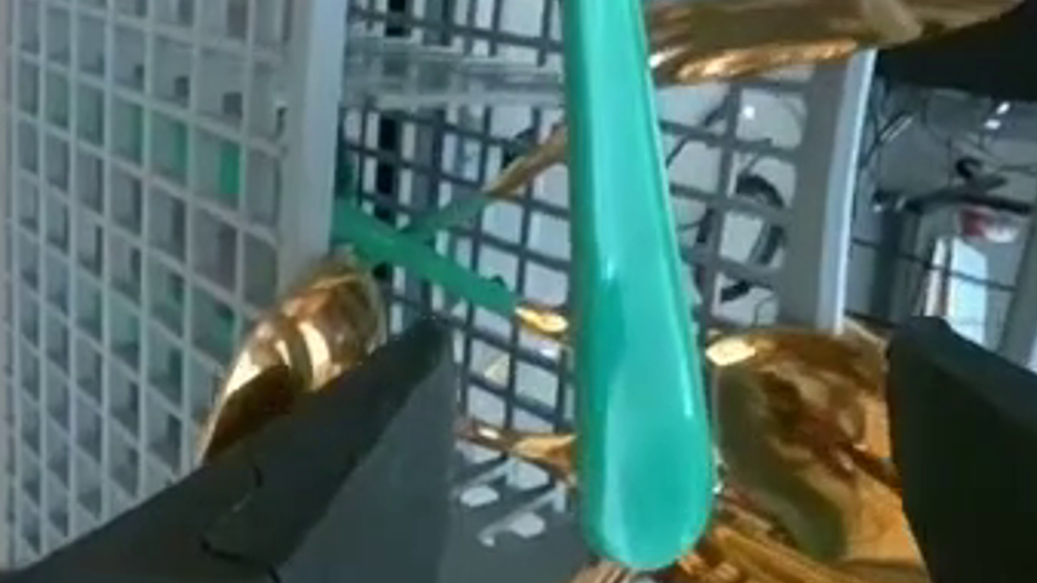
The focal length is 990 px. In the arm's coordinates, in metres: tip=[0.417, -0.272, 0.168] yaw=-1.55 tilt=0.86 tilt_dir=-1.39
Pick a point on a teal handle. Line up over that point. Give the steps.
Teal handle: pixel (642, 400)
Where the gripper would land: (46, 149)
Gap right in the picture ≈ -0.012 m, ignoring height (the point only appears right of the landing spot because of the viewpoint)
Gap up in the picture ≈ 0.000 m
Picture right, in the arm's axes = (cos(yaw), sin(yaw)) = (cos(-1.55), sin(-1.55)) = (0.021, -1.000)
Picture up, in the arm's axes = (-sin(yaw), cos(yaw)) = (1.000, 0.021)
Move = gap right · picture right + gap up · picture up = -0.012 · (0.021, -1.000) + 0.000 · (1.000, 0.021) = (0.000, 0.012) m
Target = tip + move = (0.417, -0.272) + (0.000, 0.012) = (0.417, -0.260) m
Distance to move = √(0.000² + 0.012²) = 0.012 m
Already lined up (within 0.02 m)? 0.012 < 0.02, so yes
